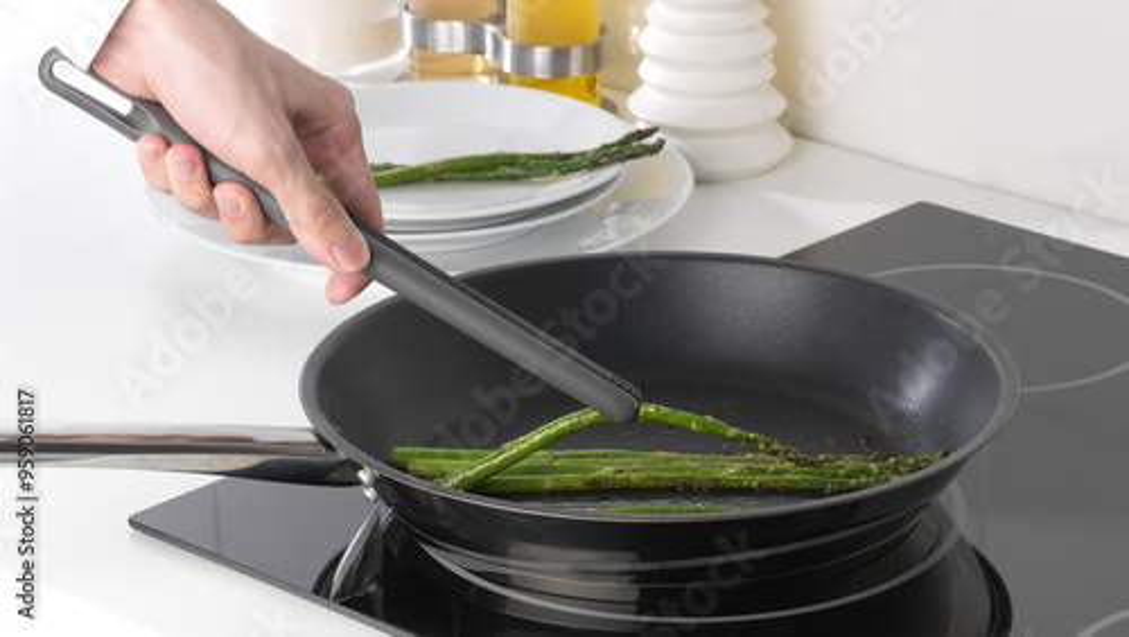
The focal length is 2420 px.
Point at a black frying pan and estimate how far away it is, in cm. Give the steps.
Location: (694, 364)
Edges: (308, 412), (1012, 391)
Size in pixels = √((1012 - 308)² + (412 - 391)²) = 704 px
Physical size ≈ 29.5 cm
Depth = focal length · physical size / size in pixels = 2420 · 29.5 / 704 = 101.4 cm
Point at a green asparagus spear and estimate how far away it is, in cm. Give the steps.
Location: (651, 464)
Edges: (394, 459), (935, 459)
Size in pixels = 935 - 394 = 541 px
Physical size ≈ 21.0 cm
Depth = focal length · physical size / size in pixels = 2420 · 21.0 / 541 = 93.9 cm
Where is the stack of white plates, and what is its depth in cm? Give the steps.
Location: (488, 204)
Edges: (145, 190), (692, 177)
Size in pixels = √((692 - 145)² + (190 - 177)²) = 547 px
Physical size ≈ 27.9 cm
Depth = focal length · physical size / size in pixels = 2420 · 27.9 / 547 = 123.4 cm
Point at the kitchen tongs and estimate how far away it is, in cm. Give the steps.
Location: (387, 265)
Edges: (39, 66), (635, 409)
Size in pixels = √((635 - 39)² + (409 - 66)²) = 688 px
Physical size ≈ 25.0 cm
Depth = focal length · physical size / size in pixels = 2420 · 25.0 / 688 = 87.9 cm
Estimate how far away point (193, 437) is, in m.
0.887
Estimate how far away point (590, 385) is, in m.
0.875
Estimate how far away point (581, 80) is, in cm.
139.0
